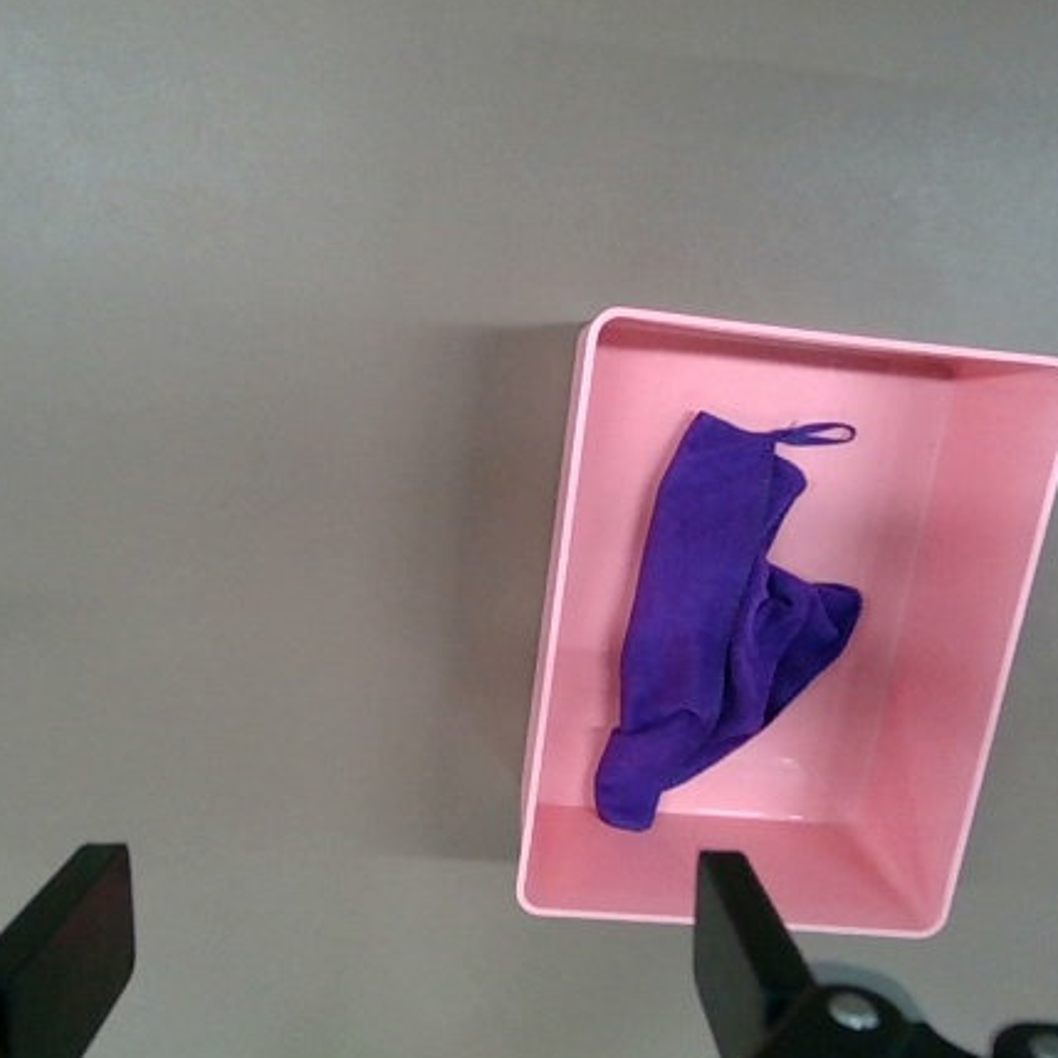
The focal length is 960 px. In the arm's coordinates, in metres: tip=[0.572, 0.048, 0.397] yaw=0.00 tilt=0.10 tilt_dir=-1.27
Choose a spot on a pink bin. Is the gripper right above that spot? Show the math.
Pink bin: pixel (990, 643)
Spot straight below the gripper: (441, 480)
Error right in the image ≈ 0.286 m
Error up in the image ≈ -0.076 m
Image right, in the arm's axes = (cos(yaw), sin(yaw)) = (cos(0.00), sin(0.00)) = (1.000, 0.000)
Image up, in the arm's axes = (-sin(yaw), cos(yaw)) = (0.000, 1.000)
Move = error right × image right + error up × image up = 0.286 × (1.000, 0.000) + (-0.076) × (0.000, 1.000) = (0.286, -0.076) m
Target = tip + move = (0.572, 0.048) + (0.286, -0.076) = (0.858, -0.028) m
Length of the move = √(0.286² + (-0.076)²) = 0.296 m
Lined up (within 0.02 m)? 0.296 ≥ 0.02, so no
